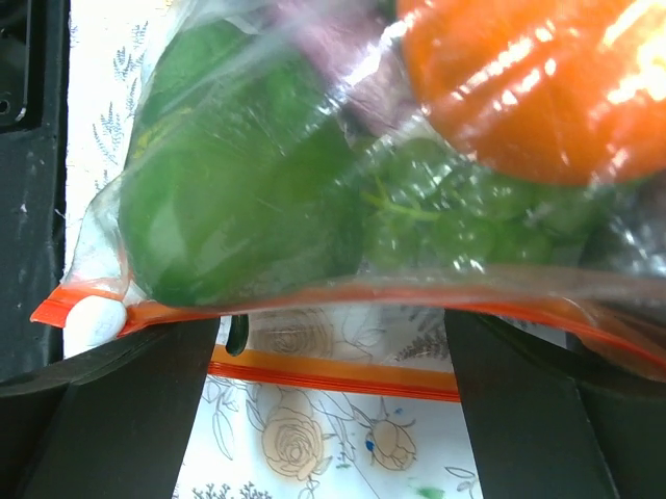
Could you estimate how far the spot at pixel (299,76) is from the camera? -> 9.8 centimeters
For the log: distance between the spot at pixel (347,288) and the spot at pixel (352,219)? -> 1.7 centimeters
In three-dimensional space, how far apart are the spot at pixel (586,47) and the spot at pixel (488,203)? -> 3.6 centimeters
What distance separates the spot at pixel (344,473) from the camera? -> 15.8 centimeters
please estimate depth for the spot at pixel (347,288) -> 10.3 centimeters
